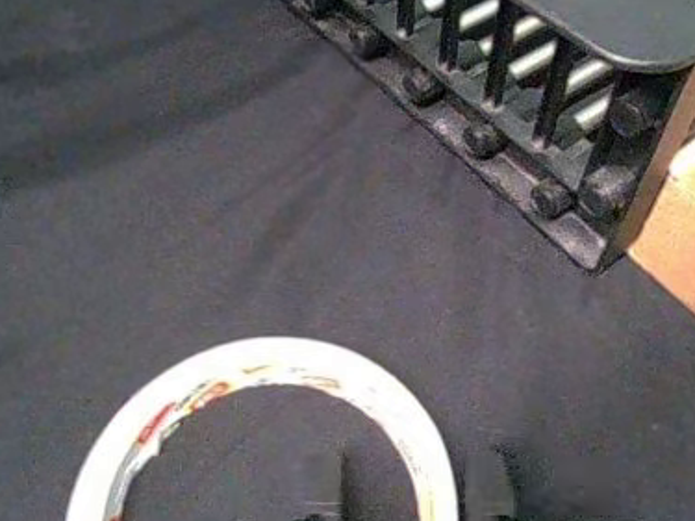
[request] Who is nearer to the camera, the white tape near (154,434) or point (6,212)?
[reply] The white tape near (154,434) is closer to the camera.
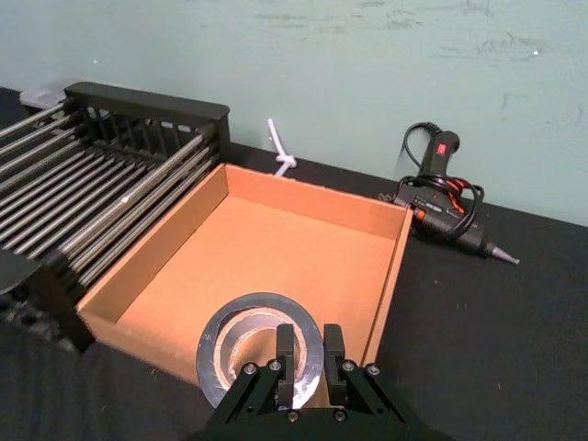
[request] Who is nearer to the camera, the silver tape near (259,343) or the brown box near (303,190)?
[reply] The silver tape is closer to the camera.
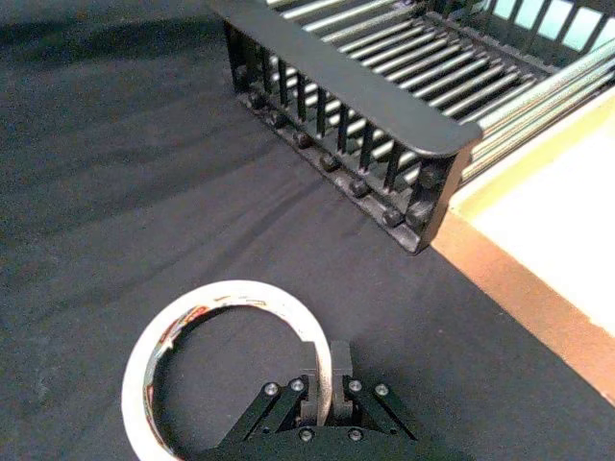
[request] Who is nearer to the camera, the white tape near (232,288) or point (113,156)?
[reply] The white tape near (232,288) is closer to the camera.
